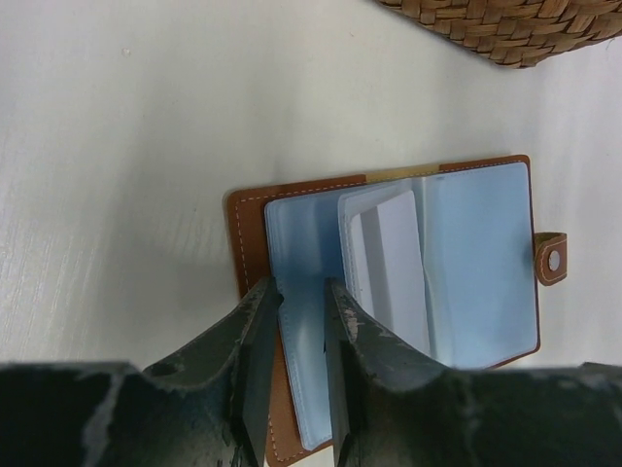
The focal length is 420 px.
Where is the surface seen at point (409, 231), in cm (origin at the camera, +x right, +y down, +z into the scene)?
(4.1, -0.1, 17.4)

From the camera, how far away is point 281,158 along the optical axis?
0.502 feet

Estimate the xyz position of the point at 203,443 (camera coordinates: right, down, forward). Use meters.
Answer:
(-0.014, 0.027, 0.053)

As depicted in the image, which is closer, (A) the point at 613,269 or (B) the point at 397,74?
(B) the point at 397,74

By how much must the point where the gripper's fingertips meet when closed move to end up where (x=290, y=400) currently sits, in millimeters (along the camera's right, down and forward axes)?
(-3, 44, 8)

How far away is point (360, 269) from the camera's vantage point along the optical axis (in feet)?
0.523

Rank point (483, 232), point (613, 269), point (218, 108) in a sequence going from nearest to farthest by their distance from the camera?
point (218, 108), point (483, 232), point (613, 269)

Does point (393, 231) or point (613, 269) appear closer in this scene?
point (393, 231)

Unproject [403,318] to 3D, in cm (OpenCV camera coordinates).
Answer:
(3.8, 3.5, 17.3)

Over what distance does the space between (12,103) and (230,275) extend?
0.263 ft

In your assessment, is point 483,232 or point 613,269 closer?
point 483,232

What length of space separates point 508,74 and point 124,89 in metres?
0.189

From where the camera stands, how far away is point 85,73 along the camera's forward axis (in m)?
0.119

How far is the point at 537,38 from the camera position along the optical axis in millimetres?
181

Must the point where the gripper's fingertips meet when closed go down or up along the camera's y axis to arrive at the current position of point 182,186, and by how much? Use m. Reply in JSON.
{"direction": "up", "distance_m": 0.034}

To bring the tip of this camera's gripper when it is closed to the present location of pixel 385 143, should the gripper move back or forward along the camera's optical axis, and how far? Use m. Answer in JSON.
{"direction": "forward", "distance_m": 0.029}

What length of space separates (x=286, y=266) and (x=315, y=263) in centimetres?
1.2

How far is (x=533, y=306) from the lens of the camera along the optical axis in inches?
8.50

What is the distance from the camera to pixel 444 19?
17.5 cm

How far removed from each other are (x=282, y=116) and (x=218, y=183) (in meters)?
0.035

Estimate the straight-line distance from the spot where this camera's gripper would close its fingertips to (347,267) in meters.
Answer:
0.021

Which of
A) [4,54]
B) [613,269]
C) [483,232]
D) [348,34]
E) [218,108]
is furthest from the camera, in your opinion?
[613,269]

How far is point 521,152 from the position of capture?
228 millimetres

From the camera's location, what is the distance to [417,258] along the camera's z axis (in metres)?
0.177

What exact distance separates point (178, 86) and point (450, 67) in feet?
0.421

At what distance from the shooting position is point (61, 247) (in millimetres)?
118

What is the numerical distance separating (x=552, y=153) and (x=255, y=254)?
0.193 m
